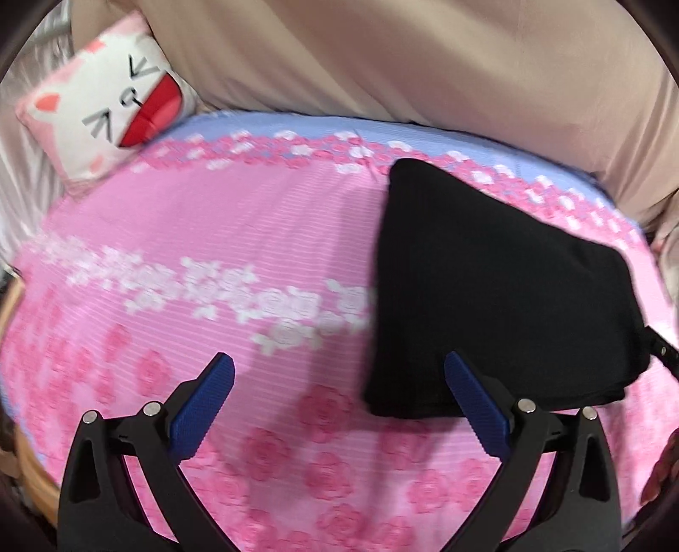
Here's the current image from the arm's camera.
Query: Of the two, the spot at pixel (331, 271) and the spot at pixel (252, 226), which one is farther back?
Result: spot at pixel (252, 226)
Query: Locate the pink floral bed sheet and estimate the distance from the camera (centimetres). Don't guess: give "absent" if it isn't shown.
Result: (220, 237), 24.4 centimeters
